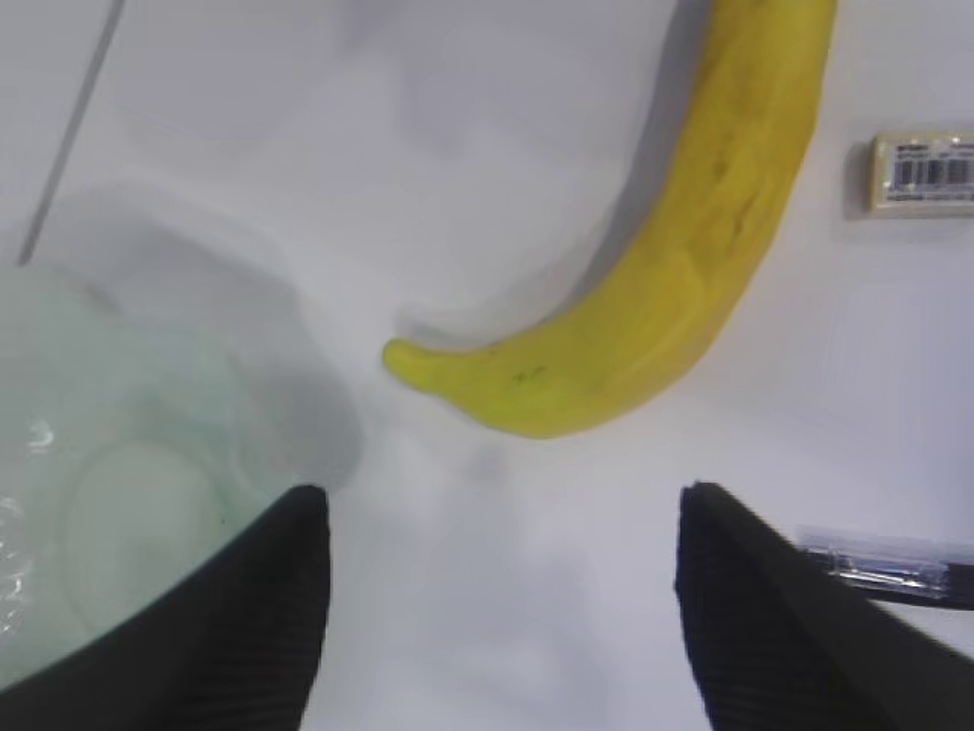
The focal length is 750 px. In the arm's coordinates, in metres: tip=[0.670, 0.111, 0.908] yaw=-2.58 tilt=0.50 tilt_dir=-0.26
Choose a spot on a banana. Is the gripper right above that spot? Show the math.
Banana: pixel (589, 364)
Going straight down, the gripper lands at: (639, 448)
Offset right in the image ≈ -0.009 m
Offset up in the image ≈ 0.028 m
Image right, in the arm's axes = (cos(yaw), sin(yaw)) = (cos(-2.58), sin(-2.58)) = (-0.846, -0.533)
Image up, in the arm's axes = (-sin(yaw), cos(yaw)) = (0.533, -0.846)
Move = offset right × image right + offset up × image up = -0.009 × (-0.846, -0.533) + 0.028 × (0.533, -0.846) = (0.023, -0.019) m
New position = tip + move = (0.670, 0.111) + (0.023, -0.019) = (0.693, 0.092) m
Length of the move = √(0.023² + (-0.019)²) = 0.030 m
Lined up (within 0.02 m)? 0.030 ≥ 0.02, so no
